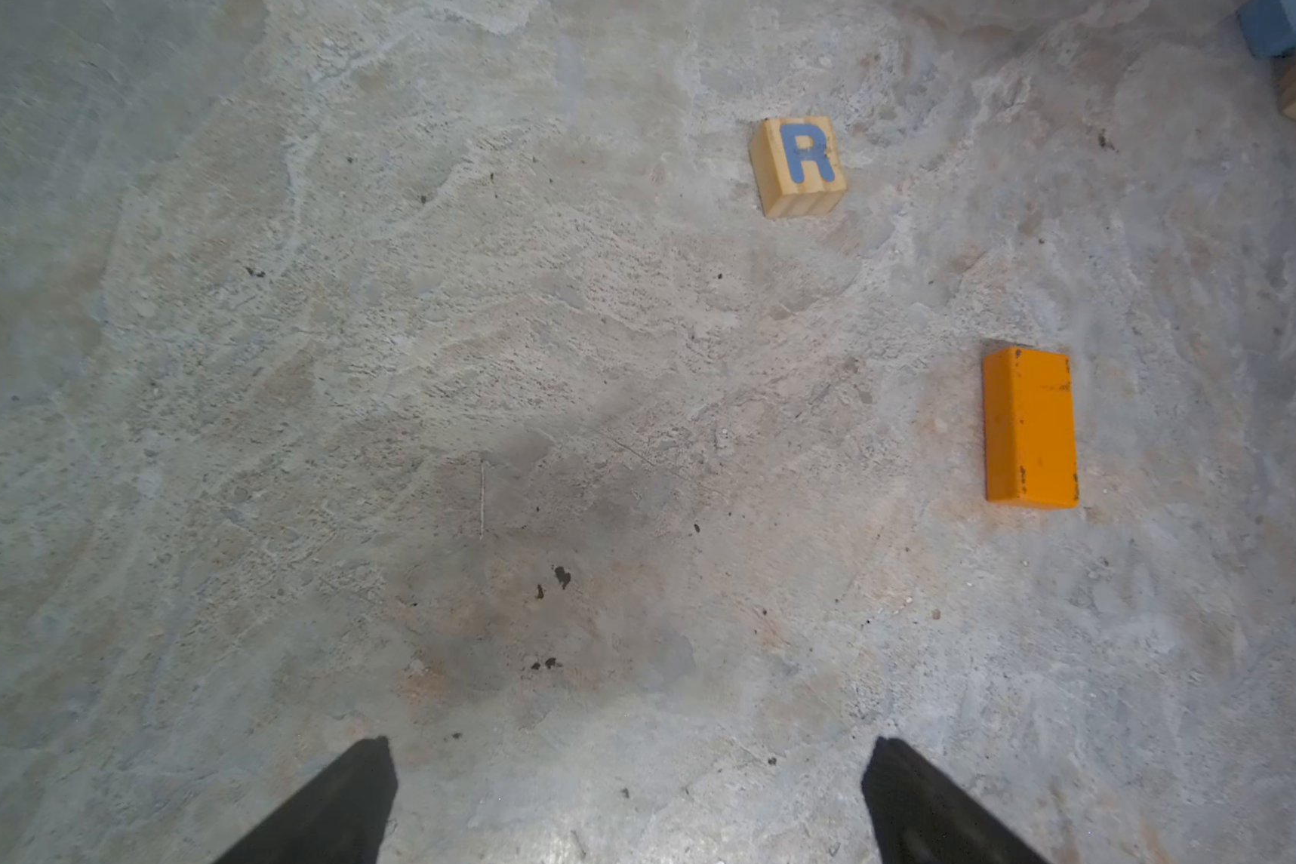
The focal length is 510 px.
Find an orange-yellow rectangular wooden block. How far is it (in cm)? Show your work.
Position in the image: (1024, 377)
Edges: (1027, 349), (1033, 507)
Size in pixels = √((1033 − 1027)² + (507 − 349)²) = 158 px
Physical size ≈ 5.9 cm
Distance = focal length × physical size / size in pixels = 510 × 5.9 / 158 = 19.0 cm
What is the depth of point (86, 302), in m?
0.155
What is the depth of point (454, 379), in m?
0.172
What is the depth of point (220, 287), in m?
0.163
